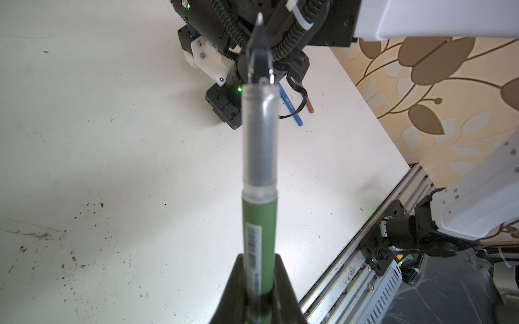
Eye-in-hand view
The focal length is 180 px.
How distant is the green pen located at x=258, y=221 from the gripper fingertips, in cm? Distance is 5 centimeters.
